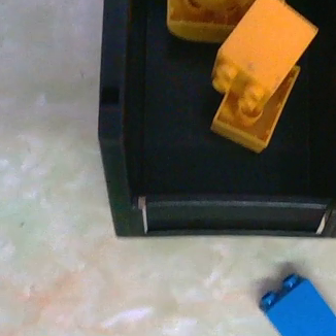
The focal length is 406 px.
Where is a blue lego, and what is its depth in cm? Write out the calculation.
Location: (302, 319)
Opposite edges: (280, 333), (324, 298)
Apparent size = sqrt((324 - 280)^2 + (333 - 298)^2) = 56 px
Real size ≈ 3.2 cm
Depth = focal length * real size / apparent size = 406 * 3.2 / 56 = 23.2 cm
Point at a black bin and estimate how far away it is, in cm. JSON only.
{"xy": [239, 217], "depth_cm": 20.1}
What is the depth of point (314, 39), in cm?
23.8
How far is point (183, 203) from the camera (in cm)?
19.1
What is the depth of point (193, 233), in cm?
20.5
